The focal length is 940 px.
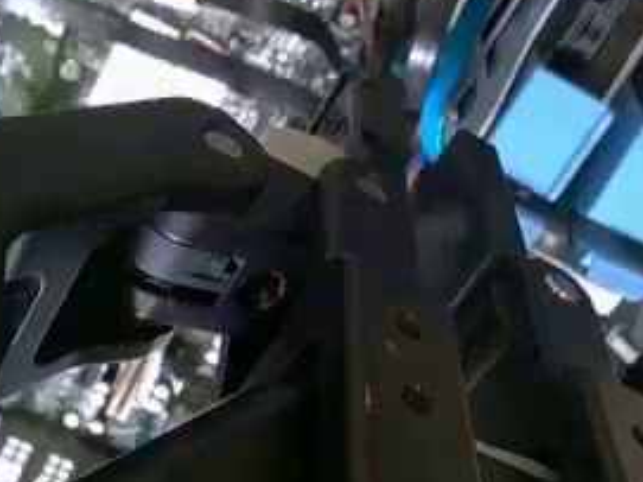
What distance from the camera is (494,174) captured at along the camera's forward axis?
0.142 metres

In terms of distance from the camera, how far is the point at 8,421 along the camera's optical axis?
1.464ft

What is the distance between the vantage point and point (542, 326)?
0.361 ft

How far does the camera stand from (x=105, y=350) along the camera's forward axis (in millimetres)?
102

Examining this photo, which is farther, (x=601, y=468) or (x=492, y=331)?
(x=492, y=331)

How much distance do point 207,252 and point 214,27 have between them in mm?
256

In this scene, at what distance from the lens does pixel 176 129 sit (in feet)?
0.353

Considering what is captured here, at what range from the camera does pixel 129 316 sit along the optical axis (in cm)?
10.4

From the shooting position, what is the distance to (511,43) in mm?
229

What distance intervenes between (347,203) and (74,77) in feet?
0.906

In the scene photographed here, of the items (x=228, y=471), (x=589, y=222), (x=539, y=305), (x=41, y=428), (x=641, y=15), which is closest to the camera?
(x=228, y=471)

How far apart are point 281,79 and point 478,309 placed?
0.248 m

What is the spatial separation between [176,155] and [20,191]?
0.021m

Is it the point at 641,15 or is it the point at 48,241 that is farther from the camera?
the point at 641,15

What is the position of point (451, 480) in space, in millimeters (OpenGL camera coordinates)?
(11, -19, -76)

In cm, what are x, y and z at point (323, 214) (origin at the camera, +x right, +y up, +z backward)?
(0.0, 0.3, -10.9)

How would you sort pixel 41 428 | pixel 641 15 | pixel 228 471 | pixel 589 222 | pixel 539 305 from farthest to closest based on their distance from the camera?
pixel 41 428, pixel 589 222, pixel 641 15, pixel 539 305, pixel 228 471

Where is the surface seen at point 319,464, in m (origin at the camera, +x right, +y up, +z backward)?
(0.000, -0.019, -0.080)

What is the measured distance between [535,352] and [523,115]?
114 mm

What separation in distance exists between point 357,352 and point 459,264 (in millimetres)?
47

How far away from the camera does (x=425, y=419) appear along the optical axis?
8.1cm

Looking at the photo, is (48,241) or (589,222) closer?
(48,241)

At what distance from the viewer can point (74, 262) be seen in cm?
9.4
